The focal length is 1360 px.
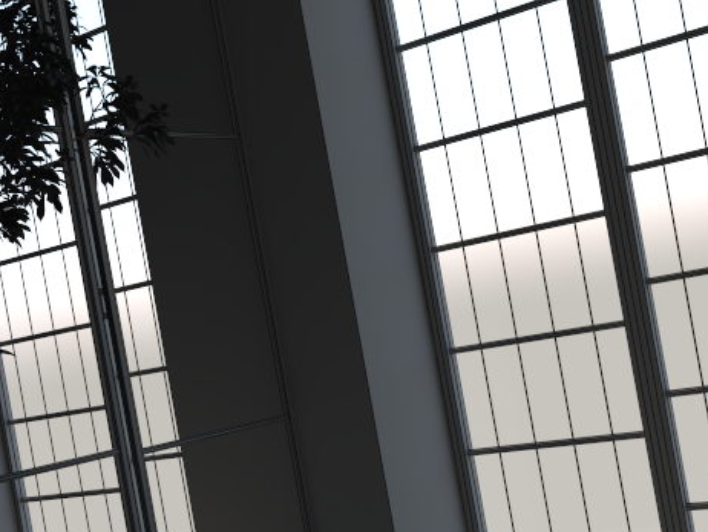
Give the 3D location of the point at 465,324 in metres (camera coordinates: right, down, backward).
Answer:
(0.45, 0.24, -5.60)

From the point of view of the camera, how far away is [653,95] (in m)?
5.14

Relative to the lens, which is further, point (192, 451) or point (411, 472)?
point (192, 451)

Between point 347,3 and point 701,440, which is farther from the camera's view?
point 347,3

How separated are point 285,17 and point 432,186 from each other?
926mm

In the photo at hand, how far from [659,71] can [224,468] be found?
230cm

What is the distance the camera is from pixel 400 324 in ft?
17.9

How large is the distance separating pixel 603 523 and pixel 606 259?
1.02 meters

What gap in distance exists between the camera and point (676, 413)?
5.14 metres

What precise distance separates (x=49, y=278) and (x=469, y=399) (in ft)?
8.04

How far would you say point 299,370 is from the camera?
5359mm

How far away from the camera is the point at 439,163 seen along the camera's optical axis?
5631 mm

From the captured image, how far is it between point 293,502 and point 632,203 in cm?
174

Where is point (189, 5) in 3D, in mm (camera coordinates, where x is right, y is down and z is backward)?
(-672, -1057, -5564)

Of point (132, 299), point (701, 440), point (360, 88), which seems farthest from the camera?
point (132, 299)

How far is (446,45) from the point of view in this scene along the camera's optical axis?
558 centimetres

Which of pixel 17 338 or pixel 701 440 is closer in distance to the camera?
pixel 701 440

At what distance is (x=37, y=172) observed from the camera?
4.67 m

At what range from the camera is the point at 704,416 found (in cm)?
509

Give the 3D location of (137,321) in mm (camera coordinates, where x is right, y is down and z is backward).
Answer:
(-1058, 268, -6574)

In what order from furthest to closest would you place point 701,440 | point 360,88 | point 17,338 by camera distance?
point 17,338 > point 360,88 > point 701,440

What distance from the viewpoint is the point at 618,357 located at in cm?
525

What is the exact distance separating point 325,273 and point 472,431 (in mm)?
942
